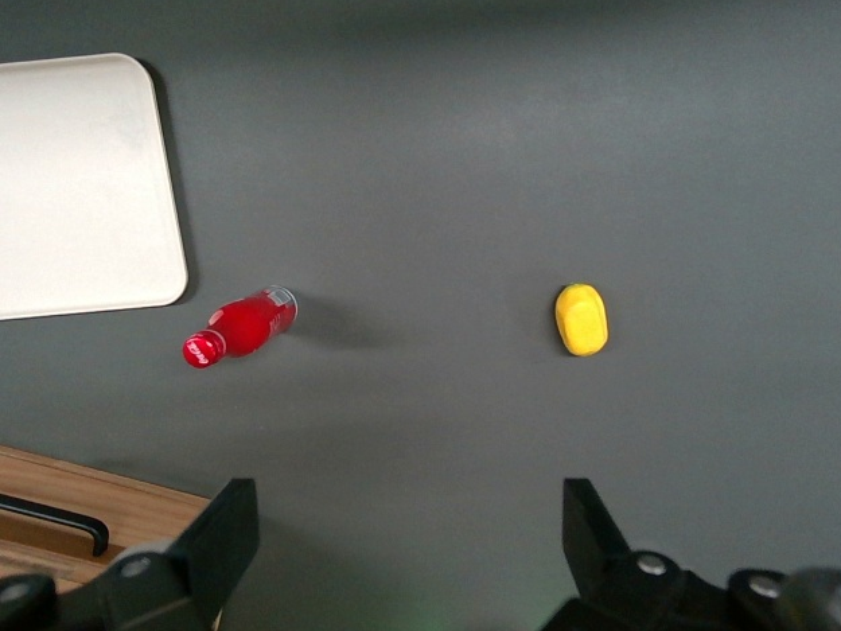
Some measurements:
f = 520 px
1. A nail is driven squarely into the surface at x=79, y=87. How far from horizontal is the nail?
about 89 deg
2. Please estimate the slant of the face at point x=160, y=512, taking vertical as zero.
about 23 deg
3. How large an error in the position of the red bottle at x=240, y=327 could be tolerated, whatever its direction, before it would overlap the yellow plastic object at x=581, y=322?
about 28.3 cm
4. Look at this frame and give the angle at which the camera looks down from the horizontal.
about 78 deg
